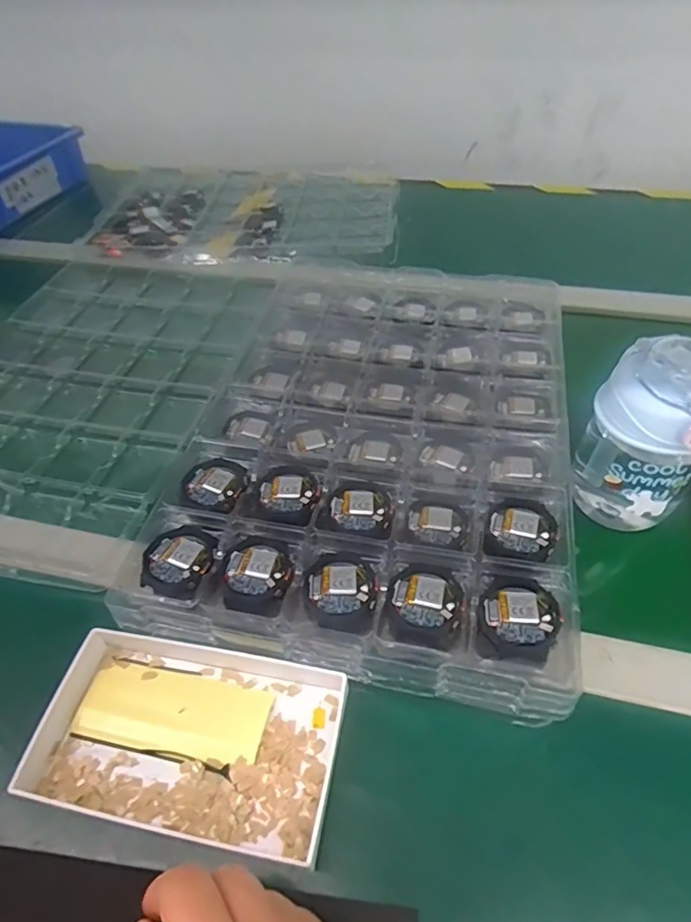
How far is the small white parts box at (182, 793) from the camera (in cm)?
32.6
